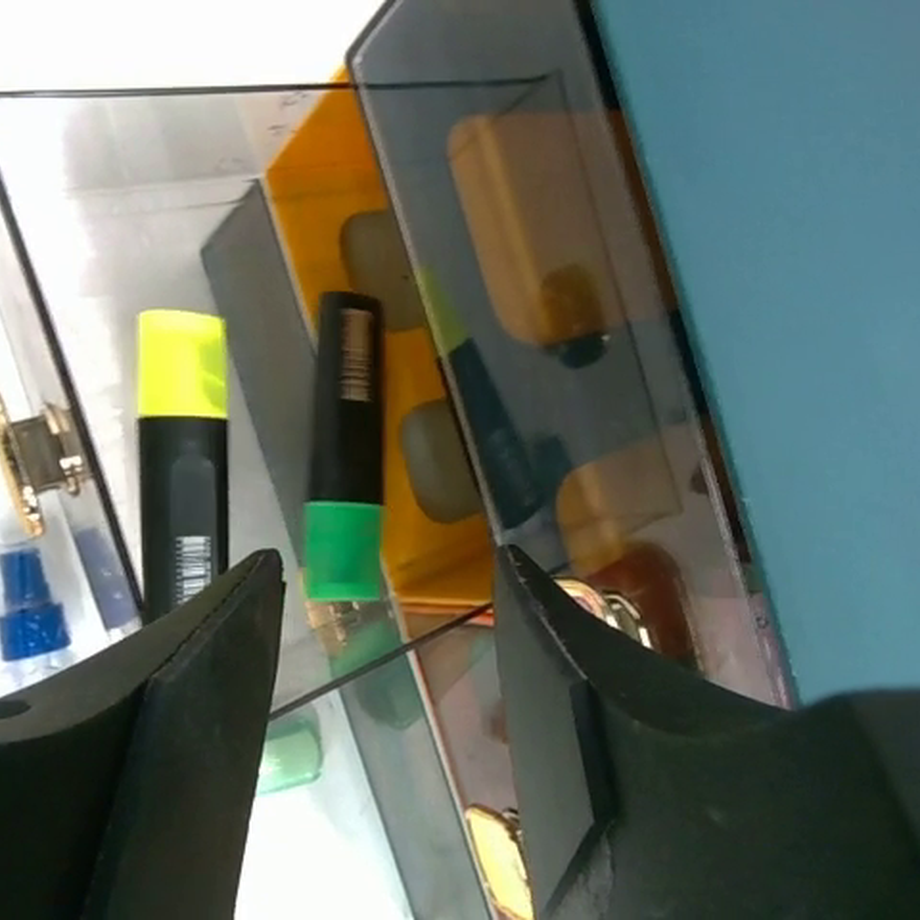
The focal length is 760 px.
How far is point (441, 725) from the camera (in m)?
0.275
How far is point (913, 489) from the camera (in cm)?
18.6
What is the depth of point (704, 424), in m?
0.150
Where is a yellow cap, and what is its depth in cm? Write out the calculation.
Location: (183, 345)
Edges: (183, 311), (183, 416)
Size in pixels = 416 - 311 = 105 px
Physical size: about 3.3 cm
Depth = focal length * physical size / size in pixels = 760 * 3.3 / 105 = 23.9 cm
